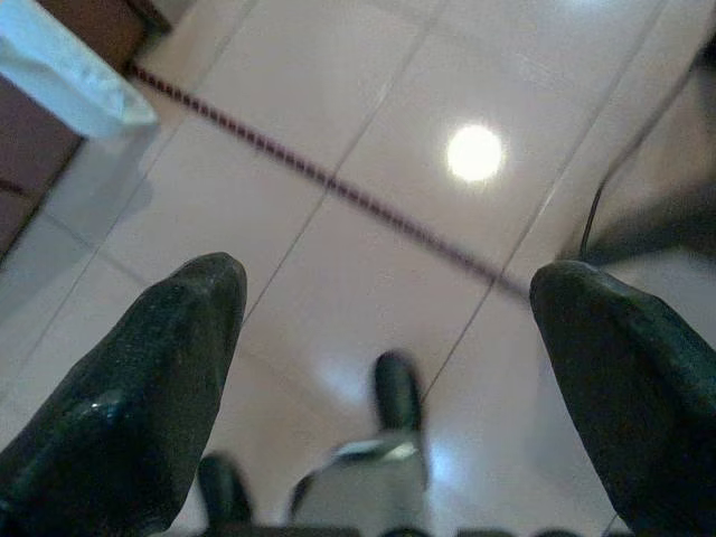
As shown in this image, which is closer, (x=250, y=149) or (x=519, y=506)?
(x=519, y=506)

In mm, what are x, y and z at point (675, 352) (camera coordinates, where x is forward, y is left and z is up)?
(64, -46, -13)

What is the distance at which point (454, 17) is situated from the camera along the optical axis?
28.62 inches

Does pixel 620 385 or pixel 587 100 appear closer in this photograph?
pixel 620 385

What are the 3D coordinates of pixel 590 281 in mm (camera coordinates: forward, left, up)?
(84, -44, -3)

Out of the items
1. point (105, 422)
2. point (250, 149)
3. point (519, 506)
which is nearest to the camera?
point (105, 422)

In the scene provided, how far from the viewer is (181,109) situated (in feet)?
2.591

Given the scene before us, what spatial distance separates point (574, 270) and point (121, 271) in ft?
2.656

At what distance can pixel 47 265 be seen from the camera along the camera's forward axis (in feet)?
2.604

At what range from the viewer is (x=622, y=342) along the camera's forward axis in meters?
0.070

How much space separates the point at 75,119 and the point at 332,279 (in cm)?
44.8

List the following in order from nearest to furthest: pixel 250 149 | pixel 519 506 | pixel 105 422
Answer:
1. pixel 105 422
2. pixel 519 506
3. pixel 250 149

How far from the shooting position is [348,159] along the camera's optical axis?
0.720m

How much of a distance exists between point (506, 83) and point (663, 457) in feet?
2.411

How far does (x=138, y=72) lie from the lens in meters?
0.815

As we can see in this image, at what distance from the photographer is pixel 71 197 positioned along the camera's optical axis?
80.6 centimetres

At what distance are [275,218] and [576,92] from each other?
51.0 cm

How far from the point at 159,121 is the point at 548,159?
2.176 ft

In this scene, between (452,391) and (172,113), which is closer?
(452,391)

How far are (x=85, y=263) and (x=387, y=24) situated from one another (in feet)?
2.182

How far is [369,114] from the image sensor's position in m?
0.725

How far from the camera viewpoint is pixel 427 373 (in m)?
0.654

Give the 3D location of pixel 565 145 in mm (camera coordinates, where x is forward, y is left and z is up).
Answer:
(673, -318, 179)
